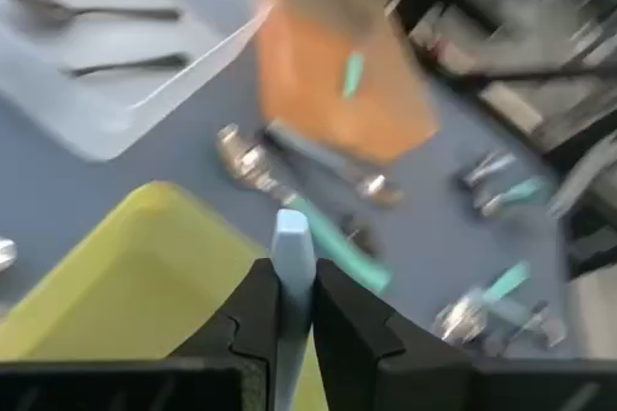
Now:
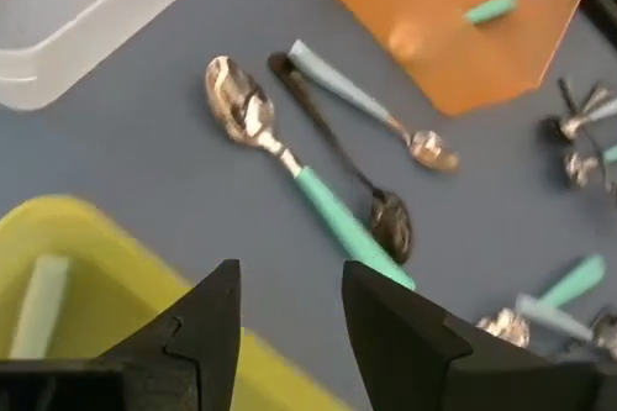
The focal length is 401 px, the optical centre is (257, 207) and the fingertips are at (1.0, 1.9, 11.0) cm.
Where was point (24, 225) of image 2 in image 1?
[131, 212]
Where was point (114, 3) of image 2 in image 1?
[173, 85]
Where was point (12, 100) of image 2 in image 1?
[97, 150]
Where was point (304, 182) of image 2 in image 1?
[294, 206]
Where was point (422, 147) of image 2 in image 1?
[372, 185]
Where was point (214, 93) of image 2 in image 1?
[224, 146]
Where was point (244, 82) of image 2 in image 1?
[248, 139]
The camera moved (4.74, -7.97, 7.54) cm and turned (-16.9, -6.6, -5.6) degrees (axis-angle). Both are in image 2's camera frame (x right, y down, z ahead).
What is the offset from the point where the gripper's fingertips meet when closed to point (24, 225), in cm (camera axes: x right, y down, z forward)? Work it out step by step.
Same point in image 1: (131, 212)
Lens distortion: small
Corrected for the turn = (131, 212) rotated by (16.9, 6.6, 5.6) degrees = (182, 82)
Shift in x = 182 - 24 = 158 px
Pixels from centre = 182 - 257 = -75 px
Depth = (focal length * move right - pixels from centre * move ahead) / shift = (401 * 4.74 - (-75) * 7.54) / 158 = (1900.74 - (-565.5)) / 158 = 2466.24 / 158 = 15.6 cm
Right of the camera = (x - centre x) * depth / focal length = (24 - 257) * 15.6 / 401 = -9.1 cm
Down from the camera = (y - centre y) * depth / focal length = (225 - 207) * 15.6 / 401 = 0.7 cm
Offset = (right, down, depth) - fingertips = (-9.1, 0.7, 15.6) - (1.0, 1.9, 11.0) = (-10.1, -1.2, 4.6) cm
Between the fingers? no
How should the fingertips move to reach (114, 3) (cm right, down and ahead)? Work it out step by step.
Same point in image 1: (173, 85)
Lens distortion: small
Corrected for the turn = (173, 85) rotated by (16.9, 6.6, 5.6) degrees = (232, -65)
Shift in x = 232 - 114 = 118 px
Pixels from centre = 232 - 257 = -25 px
Depth = (focal length * move right - pixels from centre * move ahead) / shift = (401 * 4.74 - (-25) * 7.54) / 118 = (1900.74 - (-188.5)) / 118 = 2089.24 / 118 = 17.7 cm
Right of the camera = (x - centre x) * depth / focal length = (114 - 257) * 17.7 / 401 = -6.3 cm
Down from the camera = (y - centre y) * depth / focal length = (3 - 207) * 17.7 / 401 = -9.0 cm
Offset = (right, down, depth) - fingertips = (-6.3, -9.0, 17.7) - (1.0, 1.9, 11.0) = (-7.3, -10.9, 6.7) cm
Between the fingers? no
